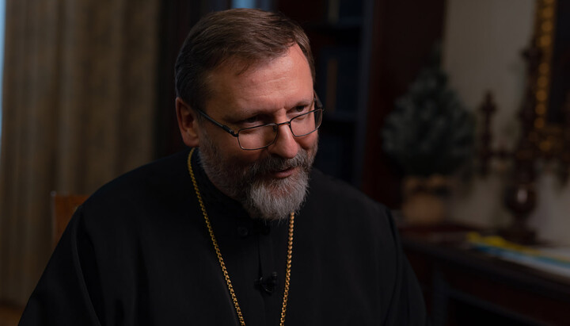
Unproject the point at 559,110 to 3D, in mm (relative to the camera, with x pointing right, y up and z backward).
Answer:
(1294, 246, -2645)

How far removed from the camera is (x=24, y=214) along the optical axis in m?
3.98

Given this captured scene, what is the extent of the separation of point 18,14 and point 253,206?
3066mm

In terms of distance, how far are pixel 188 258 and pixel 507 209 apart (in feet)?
6.48

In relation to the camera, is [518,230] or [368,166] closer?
[518,230]

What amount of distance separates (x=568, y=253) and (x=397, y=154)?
3.32ft

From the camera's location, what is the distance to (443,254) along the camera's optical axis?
2.44 m

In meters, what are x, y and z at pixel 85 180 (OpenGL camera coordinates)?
(-1.48, -0.13, -4.16)

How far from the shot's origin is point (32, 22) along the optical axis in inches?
151

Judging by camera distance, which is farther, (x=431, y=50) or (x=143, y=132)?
(x=143, y=132)

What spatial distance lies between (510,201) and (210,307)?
173 centimetres

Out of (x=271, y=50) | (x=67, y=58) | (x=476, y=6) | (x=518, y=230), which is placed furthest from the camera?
(x=67, y=58)

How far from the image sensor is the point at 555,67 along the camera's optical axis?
2652 millimetres

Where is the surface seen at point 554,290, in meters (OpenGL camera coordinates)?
(0.95, -0.45, -1.98)

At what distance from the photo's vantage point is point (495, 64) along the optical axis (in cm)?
303

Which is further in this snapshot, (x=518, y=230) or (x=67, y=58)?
(x=67, y=58)

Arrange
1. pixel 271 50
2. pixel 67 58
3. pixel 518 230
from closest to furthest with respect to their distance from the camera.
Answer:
pixel 271 50, pixel 518 230, pixel 67 58

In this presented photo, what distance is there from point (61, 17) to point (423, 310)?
333 centimetres

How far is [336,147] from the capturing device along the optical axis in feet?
11.7

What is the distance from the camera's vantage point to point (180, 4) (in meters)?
4.29

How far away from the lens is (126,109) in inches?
169

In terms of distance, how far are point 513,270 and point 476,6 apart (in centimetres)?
166

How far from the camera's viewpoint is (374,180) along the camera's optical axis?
3.22 metres
